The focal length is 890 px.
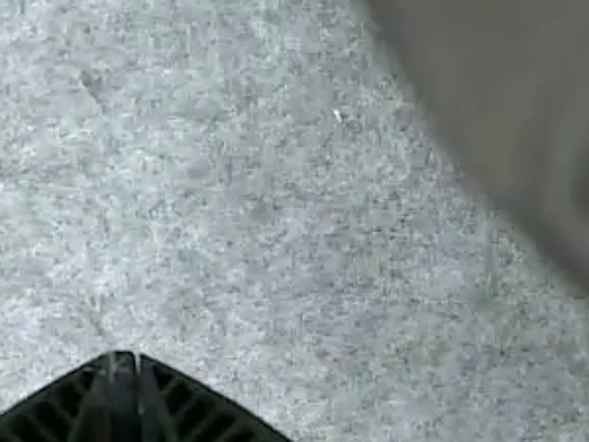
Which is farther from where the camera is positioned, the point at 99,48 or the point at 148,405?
the point at 99,48

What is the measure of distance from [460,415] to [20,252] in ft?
0.438

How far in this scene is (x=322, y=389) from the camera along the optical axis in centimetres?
25.9

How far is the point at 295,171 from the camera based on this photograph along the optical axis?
0.249m

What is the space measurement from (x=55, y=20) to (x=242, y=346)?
105mm

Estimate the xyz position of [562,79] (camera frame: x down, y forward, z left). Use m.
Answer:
(-0.037, 0.250, -0.070)

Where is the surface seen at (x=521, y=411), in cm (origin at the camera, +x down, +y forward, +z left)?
(5.4, 26.4, -6.3)

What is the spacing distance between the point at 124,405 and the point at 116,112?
0.135m

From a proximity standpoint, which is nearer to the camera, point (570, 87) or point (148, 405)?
point (148, 405)

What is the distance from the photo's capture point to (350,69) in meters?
0.246

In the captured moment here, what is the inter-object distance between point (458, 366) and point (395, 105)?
0.076 metres

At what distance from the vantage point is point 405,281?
0.256m

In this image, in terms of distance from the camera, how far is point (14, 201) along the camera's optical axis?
0.802 ft

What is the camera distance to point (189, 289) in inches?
9.93

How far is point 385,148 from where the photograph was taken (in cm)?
25.0

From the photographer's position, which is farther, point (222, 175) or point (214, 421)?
point (222, 175)

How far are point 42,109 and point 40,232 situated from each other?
0.035 metres

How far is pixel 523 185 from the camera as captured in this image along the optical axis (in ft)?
0.834

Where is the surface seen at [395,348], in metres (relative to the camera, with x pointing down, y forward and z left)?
(0.036, 0.259, -0.028)

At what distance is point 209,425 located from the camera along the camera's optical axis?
0.371 ft
